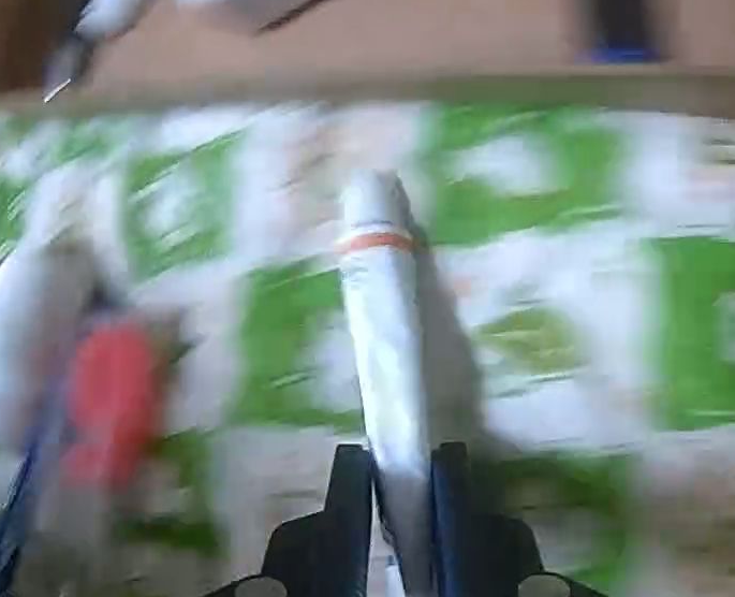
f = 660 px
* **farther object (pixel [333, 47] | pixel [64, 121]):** pixel [64, 121]
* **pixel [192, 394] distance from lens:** 160mm
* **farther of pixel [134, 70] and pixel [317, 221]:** pixel [134, 70]
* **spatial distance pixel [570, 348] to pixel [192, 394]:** 92mm
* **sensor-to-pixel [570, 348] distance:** 124mm
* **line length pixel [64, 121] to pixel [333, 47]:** 115mm
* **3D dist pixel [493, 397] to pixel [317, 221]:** 58mm
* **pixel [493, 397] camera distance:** 130mm
